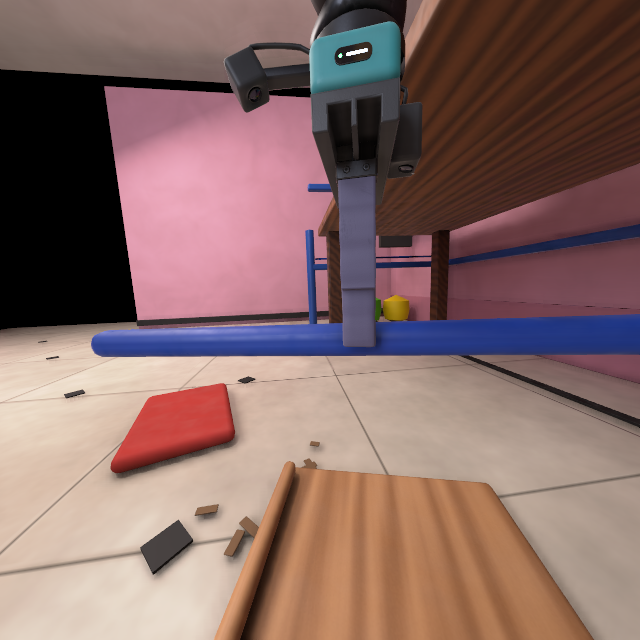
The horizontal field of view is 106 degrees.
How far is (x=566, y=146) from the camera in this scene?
59.7 centimetres

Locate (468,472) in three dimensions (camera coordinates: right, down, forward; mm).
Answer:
(284, 291, 451)

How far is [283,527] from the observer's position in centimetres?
34.2

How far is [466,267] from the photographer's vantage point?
5.060 feet

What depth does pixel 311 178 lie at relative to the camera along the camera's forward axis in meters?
2.465

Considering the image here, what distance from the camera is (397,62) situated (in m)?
0.119

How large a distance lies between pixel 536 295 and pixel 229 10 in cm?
299.3

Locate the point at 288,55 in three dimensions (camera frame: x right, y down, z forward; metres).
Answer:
(-0.298, -2.506, 2.239)

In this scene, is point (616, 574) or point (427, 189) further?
point (427, 189)

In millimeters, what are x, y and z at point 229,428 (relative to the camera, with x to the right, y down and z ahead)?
(-218, 261, 569)

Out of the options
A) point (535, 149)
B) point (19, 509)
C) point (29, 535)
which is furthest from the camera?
point (535, 149)

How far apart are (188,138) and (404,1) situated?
2.944 meters

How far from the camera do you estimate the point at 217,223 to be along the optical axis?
2411mm

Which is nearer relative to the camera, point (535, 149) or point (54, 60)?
point (535, 149)

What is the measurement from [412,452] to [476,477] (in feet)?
0.380

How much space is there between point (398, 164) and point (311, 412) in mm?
649

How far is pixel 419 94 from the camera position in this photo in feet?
1.364

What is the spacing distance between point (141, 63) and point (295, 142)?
5.263 ft

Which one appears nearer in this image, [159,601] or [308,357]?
[159,601]

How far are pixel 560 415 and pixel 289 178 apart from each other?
267.0 centimetres

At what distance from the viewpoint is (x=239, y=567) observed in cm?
31.1

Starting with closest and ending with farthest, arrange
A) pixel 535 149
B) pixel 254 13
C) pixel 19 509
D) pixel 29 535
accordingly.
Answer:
pixel 29 535, pixel 19 509, pixel 535 149, pixel 254 13

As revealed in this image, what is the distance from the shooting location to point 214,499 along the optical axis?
0.414 meters
